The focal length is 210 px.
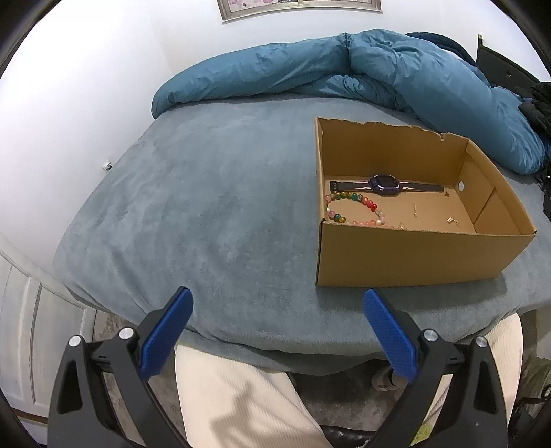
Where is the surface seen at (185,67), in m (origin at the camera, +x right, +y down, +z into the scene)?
(-0.864, -1.576, 1.426)

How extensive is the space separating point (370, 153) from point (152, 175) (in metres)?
0.465

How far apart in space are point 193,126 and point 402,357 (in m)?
0.712

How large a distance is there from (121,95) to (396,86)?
1697mm

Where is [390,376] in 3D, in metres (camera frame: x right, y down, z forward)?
(0.331, 0.416, 0.442)

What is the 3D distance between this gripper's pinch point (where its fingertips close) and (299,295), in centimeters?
11.3

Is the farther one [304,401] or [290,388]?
[304,401]

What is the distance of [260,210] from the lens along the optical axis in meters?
0.325

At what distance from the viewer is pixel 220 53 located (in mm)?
1347

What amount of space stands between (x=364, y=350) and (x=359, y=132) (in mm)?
302

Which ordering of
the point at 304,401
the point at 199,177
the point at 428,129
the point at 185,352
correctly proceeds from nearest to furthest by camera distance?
the point at 185,352, the point at 199,177, the point at 428,129, the point at 304,401

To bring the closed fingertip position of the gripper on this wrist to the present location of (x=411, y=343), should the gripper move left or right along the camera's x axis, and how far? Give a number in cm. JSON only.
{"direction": "right", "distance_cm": 5.2}

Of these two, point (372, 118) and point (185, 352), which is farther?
point (372, 118)

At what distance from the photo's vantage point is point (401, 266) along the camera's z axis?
0.177 m

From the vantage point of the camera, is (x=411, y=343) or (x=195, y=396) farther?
(x=195, y=396)

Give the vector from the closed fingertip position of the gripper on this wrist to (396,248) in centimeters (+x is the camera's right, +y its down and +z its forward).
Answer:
(10.2, -2.1, 2.7)

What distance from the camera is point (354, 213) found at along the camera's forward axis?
298 millimetres

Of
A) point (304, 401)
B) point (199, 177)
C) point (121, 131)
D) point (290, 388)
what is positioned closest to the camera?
point (290, 388)

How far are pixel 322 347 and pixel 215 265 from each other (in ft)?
0.544

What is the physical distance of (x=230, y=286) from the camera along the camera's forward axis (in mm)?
247

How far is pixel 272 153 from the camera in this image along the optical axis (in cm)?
42.3

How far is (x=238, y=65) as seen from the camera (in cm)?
57.5

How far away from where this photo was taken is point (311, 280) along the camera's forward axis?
24.3 cm

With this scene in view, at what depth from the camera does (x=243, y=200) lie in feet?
1.123

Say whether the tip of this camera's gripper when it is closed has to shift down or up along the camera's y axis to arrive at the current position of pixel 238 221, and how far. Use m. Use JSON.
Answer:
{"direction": "up", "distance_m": 0.051}

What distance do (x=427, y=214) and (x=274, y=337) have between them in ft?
0.959

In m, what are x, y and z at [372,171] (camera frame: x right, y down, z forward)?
(0.169, -0.106, 0.332)
